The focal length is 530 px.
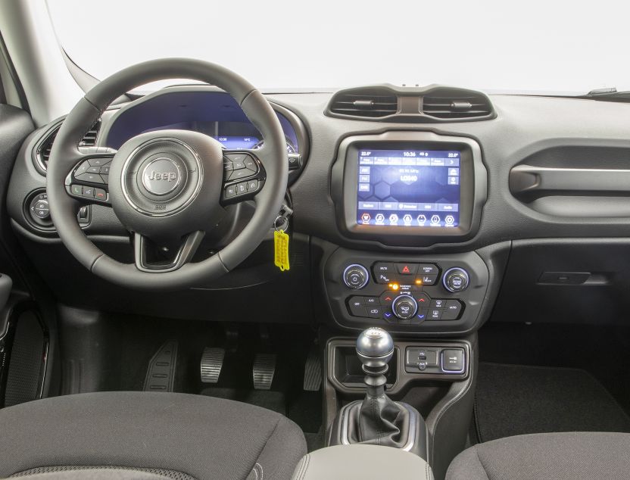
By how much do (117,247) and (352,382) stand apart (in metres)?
0.74

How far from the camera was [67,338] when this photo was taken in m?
1.74

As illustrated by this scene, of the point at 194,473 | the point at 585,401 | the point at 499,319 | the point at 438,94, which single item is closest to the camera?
the point at 194,473

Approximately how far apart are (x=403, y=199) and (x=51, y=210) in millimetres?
778

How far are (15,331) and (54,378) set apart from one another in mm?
232

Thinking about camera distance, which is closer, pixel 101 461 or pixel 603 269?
pixel 101 461

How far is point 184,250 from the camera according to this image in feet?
3.39

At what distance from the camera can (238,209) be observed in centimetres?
117

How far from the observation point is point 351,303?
1.42m

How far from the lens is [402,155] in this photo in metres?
1.30

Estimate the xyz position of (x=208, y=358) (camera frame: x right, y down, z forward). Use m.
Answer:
(-0.38, 0.42, 1.91)

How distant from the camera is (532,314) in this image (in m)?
1.54

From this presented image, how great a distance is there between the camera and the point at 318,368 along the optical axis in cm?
188

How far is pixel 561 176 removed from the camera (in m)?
1.28

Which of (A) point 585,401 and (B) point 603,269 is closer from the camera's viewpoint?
(B) point 603,269

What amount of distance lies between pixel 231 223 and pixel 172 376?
0.93m

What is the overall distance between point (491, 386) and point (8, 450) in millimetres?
1546

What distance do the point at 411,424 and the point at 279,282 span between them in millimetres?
517

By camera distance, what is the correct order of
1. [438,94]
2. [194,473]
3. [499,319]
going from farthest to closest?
[499,319], [438,94], [194,473]

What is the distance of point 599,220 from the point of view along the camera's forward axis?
1.32 metres

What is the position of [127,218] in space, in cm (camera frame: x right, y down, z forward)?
(-36, -4, 102)

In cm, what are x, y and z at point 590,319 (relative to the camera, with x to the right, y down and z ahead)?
(81, 23, 156)

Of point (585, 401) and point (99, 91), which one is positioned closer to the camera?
point (99, 91)
